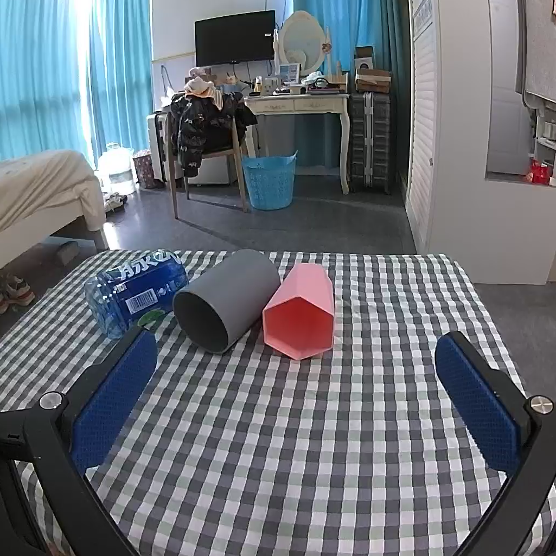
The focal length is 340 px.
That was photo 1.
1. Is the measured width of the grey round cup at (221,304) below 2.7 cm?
no
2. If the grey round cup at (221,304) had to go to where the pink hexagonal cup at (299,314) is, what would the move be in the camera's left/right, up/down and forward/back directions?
7.0 cm to the right; 0.5 cm down; 1.2 cm back
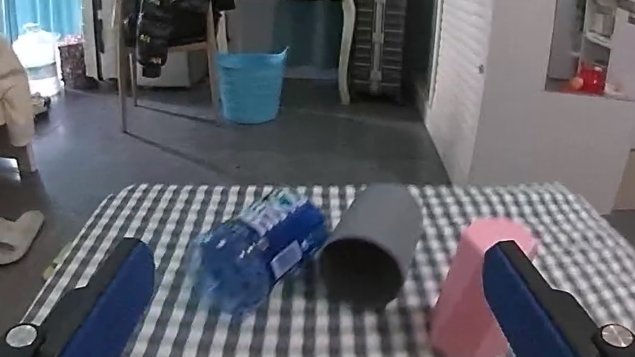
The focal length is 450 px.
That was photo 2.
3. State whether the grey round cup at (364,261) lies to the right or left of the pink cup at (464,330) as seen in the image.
left
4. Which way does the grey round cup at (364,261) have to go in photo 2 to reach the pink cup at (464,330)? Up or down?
down
